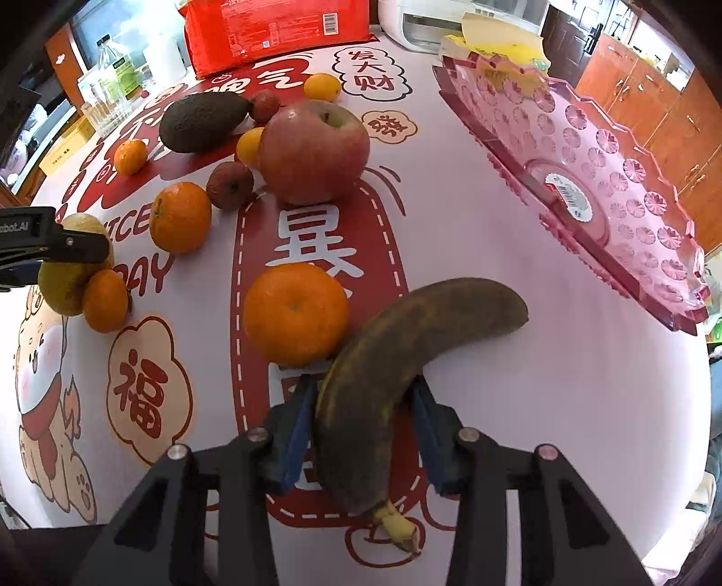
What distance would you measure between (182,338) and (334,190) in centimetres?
12.0

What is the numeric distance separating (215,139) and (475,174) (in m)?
0.212

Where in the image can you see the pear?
[62, 280]

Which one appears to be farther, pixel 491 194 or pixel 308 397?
pixel 491 194

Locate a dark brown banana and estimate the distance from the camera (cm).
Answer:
(397, 355), 10.5 cm

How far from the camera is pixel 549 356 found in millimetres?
133

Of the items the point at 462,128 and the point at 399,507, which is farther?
the point at 462,128

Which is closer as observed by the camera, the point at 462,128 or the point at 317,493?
the point at 317,493

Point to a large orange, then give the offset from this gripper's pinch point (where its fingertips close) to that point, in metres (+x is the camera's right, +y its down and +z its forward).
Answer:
(296, 310), offset (-0.027, -0.036, -0.024)

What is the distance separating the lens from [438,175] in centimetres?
17.4

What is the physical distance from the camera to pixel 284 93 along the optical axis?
0.219m

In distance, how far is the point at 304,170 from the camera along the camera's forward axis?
4.92 inches

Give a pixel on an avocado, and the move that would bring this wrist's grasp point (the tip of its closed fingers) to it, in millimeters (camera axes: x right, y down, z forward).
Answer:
(203, 120), offset (-127, -188, 24)

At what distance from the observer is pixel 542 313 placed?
0.141 m

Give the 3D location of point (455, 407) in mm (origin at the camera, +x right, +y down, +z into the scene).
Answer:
(46, 48, 125)

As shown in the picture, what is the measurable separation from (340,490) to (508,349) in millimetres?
110

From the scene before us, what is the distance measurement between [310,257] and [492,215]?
0.122 m

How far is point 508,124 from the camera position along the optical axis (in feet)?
0.571

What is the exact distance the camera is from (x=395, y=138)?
0.188 metres

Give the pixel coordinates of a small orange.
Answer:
(105, 299)

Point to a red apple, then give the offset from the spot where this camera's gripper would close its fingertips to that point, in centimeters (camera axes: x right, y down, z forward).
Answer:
(313,150), offset (-2.5, -11.6, -1.0)

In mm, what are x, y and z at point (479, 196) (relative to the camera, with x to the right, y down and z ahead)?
(83, -80, 169)

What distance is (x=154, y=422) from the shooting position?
116 millimetres
